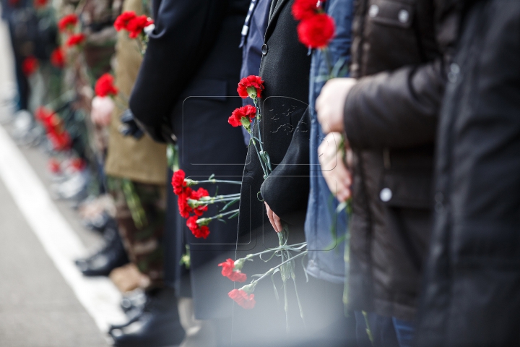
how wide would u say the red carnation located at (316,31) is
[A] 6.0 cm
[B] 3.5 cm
[A] 6.0 cm
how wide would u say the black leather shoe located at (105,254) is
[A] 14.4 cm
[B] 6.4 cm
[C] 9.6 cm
[C] 9.6 cm
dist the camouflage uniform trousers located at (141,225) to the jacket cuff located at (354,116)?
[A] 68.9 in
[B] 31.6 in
[A] 68.9 in
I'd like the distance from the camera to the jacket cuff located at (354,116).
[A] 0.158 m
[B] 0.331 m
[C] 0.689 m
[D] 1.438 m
[D] 1.438 m
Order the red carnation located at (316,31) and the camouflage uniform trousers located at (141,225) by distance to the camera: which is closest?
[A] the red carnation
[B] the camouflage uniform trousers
[A] the red carnation
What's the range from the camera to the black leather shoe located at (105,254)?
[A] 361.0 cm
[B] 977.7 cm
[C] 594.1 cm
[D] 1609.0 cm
[A] 361.0 cm
